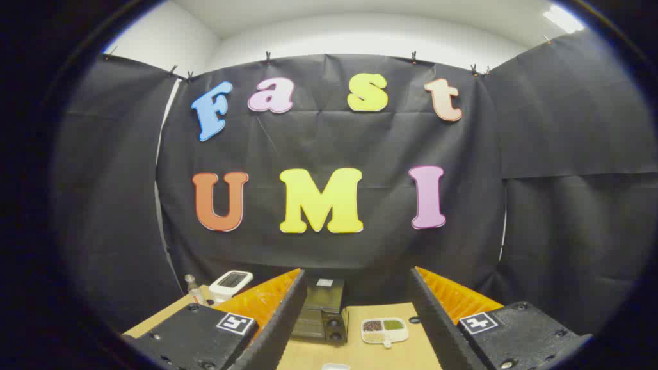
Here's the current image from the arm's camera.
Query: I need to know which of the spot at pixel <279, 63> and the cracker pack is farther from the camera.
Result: not in the image
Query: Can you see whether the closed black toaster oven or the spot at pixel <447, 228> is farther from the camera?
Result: the spot at pixel <447, 228>
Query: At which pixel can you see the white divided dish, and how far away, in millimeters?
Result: <384, 331>, 496 millimetres
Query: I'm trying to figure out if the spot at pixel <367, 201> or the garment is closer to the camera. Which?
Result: not found
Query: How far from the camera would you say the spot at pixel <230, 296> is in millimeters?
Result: 539 millimetres
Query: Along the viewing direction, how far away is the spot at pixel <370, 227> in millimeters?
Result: 814 millimetres
